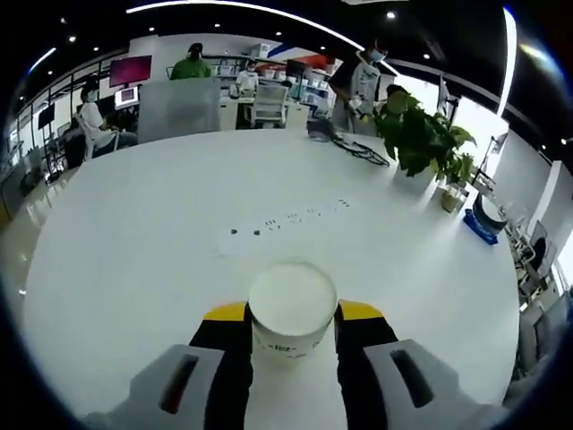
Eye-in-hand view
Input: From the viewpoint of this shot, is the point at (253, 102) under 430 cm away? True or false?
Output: True.
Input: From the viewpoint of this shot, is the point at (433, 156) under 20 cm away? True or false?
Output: False.
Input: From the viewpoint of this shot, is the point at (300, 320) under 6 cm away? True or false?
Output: False.
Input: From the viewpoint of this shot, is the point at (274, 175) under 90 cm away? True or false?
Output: True.
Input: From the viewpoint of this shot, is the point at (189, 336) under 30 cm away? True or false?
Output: True.
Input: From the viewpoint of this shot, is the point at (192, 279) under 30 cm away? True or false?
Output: True.
